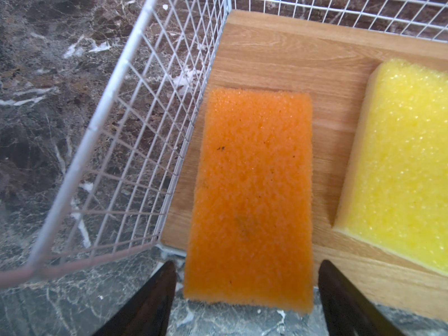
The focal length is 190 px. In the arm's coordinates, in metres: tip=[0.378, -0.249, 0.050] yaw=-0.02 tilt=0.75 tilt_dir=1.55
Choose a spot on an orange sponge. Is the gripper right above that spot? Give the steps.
Orange sponge: pixel (252, 189)
Going straight down, the gripper lands at: (243, 269)
Gap right in the image ~ 0.005 m
Gap up in the image ~ 0.039 m
Image right, in the arm's axes = (cos(yaw), sin(yaw)) = (cos(-0.02), sin(-0.02)) = (1.000, -0.020)
Image up, in the arm's axes = (-sin(yaw), cos(yaw)) = (0.020, 1.000)
Move = gap right * image right + gap up * image up = 0.005 * (1.000, -0.020) + 0.039 * (0.020, 1.000) = (0.006, 0.039) m
Target = tip + move = (0.378, -0.249) + (0.006, 0.039) = (0.384, -0.210) m
Distance to move = sqrt(0.006**2 + 0.039**2) = 0.039 m
Lined up (within 0.02 m)? 0.039 >= 0.02, so no
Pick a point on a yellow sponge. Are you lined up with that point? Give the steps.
Yellow sponge: pixel (418, 169)
Going straight down, the gripper lands at: (243, 269)
Gap right in the image ~ 0.101 m
Gap up in the image ~ 0.049 m
Image right, in the arm's axes = (cos(yaw), sin(yaw)) = (cos(-0.02), sin(-0.02)) = (1.000, -0.020)
Image up, in the arm's axes = (-sin(yaw), cos(yaw)) = (0.020, 1.000)
Move = gap right * image right + gap up * image up = 0.101 * (1.000, -0.020) + 0.049 * (0.020, 1.000) = (0.102, 0.047) m
Target = tip + move = (0.378, -0.249) + (0.102, 0.047) = (0.480, -0.202) m
Distance to move = sqrt(0.102**2 + 0.047**2) = 0.112 m
Lined up (within 0.02 m)? 0.112 >= 0.02, so no
